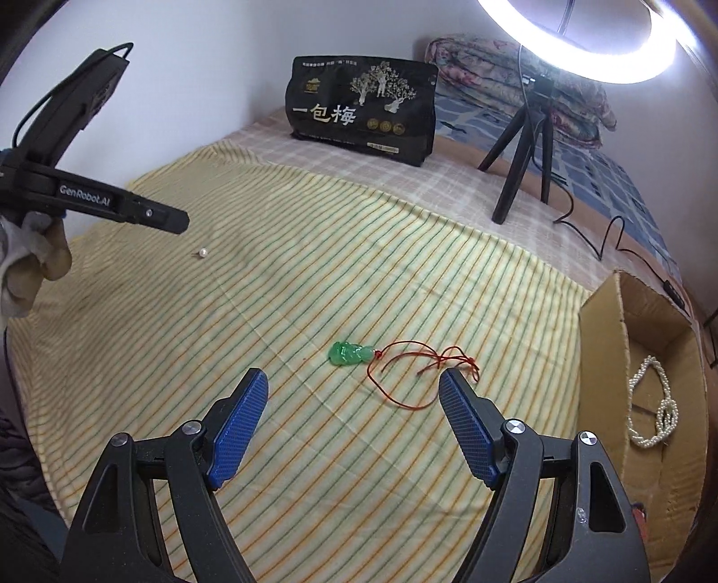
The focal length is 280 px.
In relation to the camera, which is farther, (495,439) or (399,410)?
(399,410)

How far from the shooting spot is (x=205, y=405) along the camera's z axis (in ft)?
0.509

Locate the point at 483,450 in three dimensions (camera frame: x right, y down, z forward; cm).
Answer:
(3.8, 4.4, 6.4)

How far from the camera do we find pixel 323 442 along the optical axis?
5.72 inches

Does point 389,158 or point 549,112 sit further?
point 389,158

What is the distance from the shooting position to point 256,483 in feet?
0.421

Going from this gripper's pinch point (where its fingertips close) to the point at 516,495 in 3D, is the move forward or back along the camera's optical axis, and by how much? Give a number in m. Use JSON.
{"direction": "back", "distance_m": 0.086}

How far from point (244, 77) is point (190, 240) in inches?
15.25

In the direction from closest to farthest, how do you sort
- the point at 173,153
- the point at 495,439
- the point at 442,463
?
the point at 495,439
the point at 442,463
the point at 173,153

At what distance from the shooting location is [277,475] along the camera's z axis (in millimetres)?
132

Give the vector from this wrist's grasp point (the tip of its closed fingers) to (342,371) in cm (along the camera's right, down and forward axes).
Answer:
(-0.8, 1.0, 4.4)

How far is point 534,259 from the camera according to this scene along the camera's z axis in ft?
0.761

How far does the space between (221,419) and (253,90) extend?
22.92 inches

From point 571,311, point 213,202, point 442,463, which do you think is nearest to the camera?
point 442,463

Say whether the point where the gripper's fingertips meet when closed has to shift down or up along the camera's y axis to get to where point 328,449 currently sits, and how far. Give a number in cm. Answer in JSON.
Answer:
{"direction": "down", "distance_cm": 5.1}

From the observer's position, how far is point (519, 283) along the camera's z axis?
8.62 inches

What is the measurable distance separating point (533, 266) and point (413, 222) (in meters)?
0.131

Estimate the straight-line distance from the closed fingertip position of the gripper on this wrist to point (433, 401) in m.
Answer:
0.064

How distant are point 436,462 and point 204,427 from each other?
0.427ft

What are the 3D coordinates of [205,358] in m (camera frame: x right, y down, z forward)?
(-0.106, 0.043, 0.175)

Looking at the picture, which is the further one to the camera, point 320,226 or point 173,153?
point 173,153

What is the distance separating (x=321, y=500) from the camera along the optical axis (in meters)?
0.125

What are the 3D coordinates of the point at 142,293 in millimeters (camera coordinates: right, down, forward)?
(-198, -5, 205)

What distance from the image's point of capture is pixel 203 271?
0.723ft

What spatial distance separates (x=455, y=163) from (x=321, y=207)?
233mm

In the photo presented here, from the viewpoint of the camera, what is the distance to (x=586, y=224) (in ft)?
0.984

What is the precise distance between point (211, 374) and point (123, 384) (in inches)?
3.43
